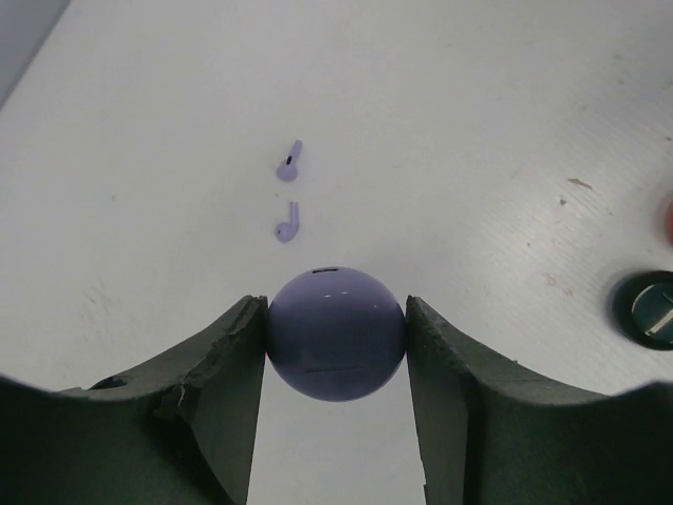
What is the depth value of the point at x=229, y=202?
I'd say 34.8 centimeters.
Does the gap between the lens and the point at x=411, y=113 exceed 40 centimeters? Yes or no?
no
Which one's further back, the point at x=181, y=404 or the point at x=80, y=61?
It's the point at x=80, y=61.
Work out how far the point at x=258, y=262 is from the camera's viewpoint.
The depth is 34.0 centimeters.
